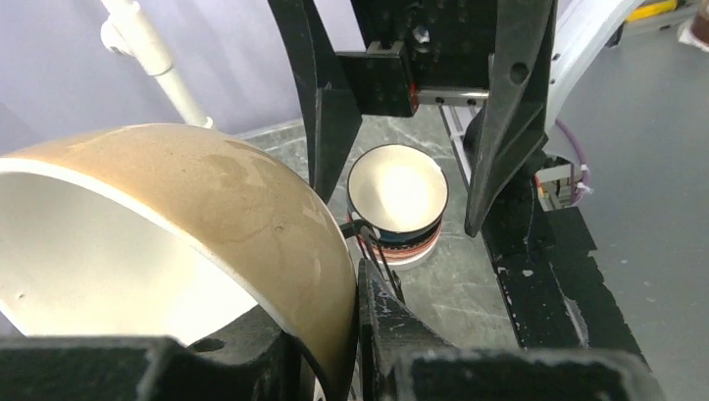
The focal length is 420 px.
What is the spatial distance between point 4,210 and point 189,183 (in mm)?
68

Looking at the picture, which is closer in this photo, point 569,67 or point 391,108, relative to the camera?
point 391,108

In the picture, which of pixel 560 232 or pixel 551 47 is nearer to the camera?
pixel 551 47

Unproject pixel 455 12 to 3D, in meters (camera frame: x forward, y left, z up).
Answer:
(0.207, -0.049, 0.091)

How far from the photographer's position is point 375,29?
244 millimetres

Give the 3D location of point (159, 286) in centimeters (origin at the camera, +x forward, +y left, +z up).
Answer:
(16.6, 7.7, -3.4)

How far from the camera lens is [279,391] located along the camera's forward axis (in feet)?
0.213

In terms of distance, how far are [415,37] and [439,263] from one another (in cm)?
36.3

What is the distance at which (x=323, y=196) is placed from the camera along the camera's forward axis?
0.255 m

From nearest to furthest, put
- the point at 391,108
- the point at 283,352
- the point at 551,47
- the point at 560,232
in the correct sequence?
the point at 283,352 < the point at 551,47 < the point at 391,108 < the point at 560,232

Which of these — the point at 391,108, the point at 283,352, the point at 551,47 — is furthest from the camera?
the point at 391,108

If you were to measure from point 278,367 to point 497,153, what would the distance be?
173mm

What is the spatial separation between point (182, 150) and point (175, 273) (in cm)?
8.3

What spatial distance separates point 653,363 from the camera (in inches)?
16.87

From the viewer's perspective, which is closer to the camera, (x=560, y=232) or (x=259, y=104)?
(x=560, y=232)

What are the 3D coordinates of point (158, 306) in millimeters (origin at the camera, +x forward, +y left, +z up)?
(165, 77, -42)

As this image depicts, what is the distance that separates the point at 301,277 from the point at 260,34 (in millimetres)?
658

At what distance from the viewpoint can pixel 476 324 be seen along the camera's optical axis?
49.5cm

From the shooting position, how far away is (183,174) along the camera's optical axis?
95 mm

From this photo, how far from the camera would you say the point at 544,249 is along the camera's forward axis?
1.718ft

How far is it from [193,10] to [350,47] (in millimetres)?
245

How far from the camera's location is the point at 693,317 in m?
0.445

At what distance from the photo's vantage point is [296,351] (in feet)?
0.276
